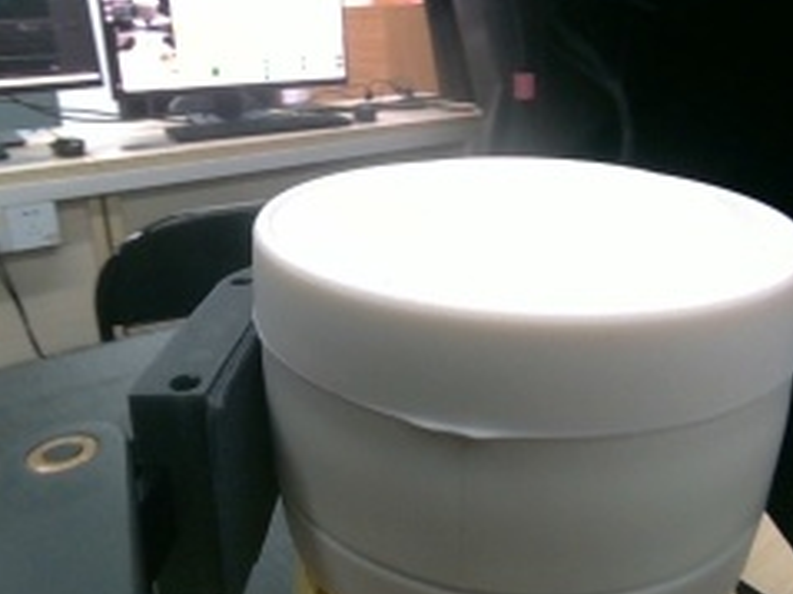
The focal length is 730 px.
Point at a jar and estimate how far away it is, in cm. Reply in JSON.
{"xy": [529, 396], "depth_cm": 5.7}
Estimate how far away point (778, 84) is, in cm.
134.1
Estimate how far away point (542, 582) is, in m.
0.062
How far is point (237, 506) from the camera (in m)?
0.076
